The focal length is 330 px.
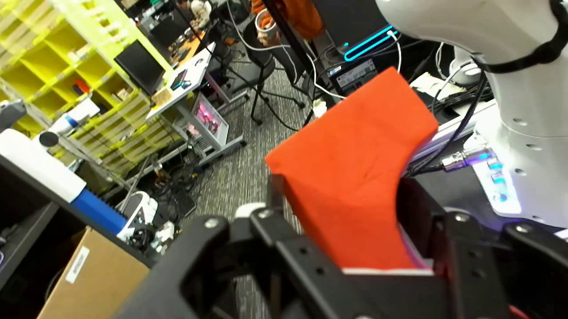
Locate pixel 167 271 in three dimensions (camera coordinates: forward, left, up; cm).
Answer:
(9.0, 3.2, -3.1)

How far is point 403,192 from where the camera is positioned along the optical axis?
0.157 meters

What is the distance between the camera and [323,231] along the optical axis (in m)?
0.149

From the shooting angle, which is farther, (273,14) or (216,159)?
(216,159)

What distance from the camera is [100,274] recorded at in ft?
3.454

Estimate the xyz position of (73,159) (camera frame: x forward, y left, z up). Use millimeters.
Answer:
(3820, 2473, -3)

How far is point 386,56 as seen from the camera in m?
0.873

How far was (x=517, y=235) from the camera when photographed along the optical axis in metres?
0.112

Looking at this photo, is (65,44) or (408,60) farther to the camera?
(65,44)

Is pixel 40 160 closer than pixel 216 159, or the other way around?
pixel 40 160

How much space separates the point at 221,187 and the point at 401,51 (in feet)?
8.491

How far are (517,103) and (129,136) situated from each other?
13.455 feet

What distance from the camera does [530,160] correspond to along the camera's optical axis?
37.2 centimetres

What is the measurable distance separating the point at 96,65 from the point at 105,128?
0.715 metres

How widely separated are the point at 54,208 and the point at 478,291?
121.3 centimetres

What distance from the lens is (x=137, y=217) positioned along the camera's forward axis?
3118 millimetres

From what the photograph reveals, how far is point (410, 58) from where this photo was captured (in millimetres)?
870

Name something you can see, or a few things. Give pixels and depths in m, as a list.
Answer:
- block [351, 172]: 0.150 m
